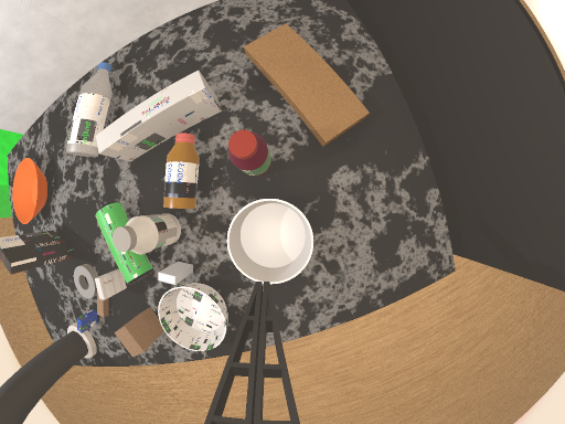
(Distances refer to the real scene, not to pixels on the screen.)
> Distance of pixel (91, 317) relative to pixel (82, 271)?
Approx. 4 in.
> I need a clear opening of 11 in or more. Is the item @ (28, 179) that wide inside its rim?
No.
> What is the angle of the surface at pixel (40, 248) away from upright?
Approx. 0 degrees.
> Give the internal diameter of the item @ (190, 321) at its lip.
Approx. 4 in.
